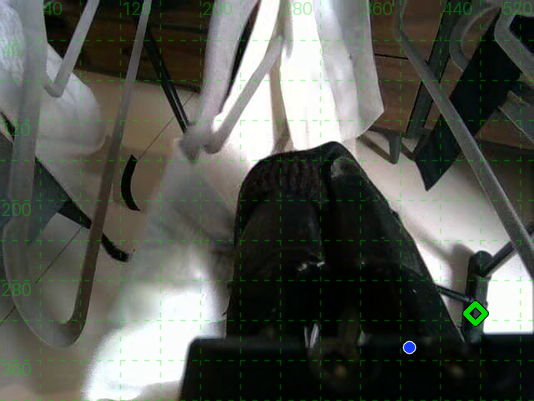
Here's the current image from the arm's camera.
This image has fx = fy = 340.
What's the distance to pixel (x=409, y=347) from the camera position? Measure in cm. roughly 5.8 cm
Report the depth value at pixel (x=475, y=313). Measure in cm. roughly 67.2 cm
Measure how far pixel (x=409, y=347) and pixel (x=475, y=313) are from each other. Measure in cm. roughly 76.0 cm
